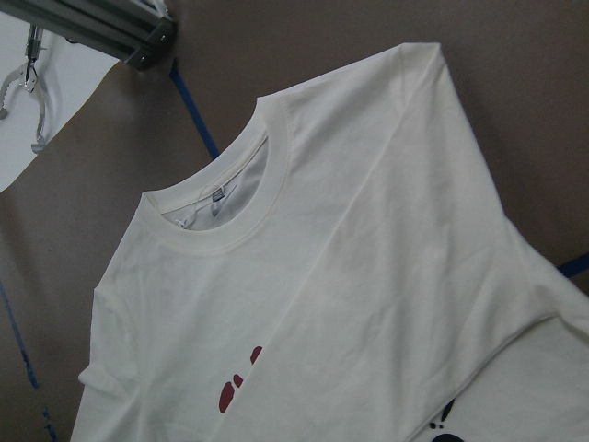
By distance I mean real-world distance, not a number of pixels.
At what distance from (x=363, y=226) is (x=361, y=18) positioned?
0.573ft

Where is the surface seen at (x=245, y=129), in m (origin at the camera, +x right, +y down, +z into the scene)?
(-0.048, -0.086, 0.407)

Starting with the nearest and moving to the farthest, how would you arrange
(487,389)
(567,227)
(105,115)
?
(567,227)
(487,389)
(105,115)

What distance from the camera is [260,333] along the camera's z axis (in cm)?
40.0

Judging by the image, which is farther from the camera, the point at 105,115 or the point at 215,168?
the point at 105,115

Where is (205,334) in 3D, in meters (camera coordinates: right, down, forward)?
(-0.091, 0.116, 0.429)

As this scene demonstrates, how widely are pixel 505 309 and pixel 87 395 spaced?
18.59 inches

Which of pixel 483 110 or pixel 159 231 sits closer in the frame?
pixel 483 110

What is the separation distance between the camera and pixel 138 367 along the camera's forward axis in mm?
470

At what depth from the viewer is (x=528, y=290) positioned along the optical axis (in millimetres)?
298

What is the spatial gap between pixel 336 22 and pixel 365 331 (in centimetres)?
26.4

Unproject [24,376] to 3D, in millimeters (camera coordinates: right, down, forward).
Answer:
(-363, 209, 566)

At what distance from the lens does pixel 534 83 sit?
0.301m

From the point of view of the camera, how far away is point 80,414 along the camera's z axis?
20.33 inches

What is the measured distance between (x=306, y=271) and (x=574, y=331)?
0.204 m

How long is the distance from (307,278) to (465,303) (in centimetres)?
13.1

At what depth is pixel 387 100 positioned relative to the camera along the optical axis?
0.346m

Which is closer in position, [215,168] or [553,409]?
[553,409]

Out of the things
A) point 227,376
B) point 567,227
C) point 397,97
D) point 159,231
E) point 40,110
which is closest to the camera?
point 567,227

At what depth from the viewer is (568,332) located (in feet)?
0.950

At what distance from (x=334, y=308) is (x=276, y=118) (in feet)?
0.585

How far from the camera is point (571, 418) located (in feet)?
0.945

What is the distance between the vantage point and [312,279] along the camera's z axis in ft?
1.235
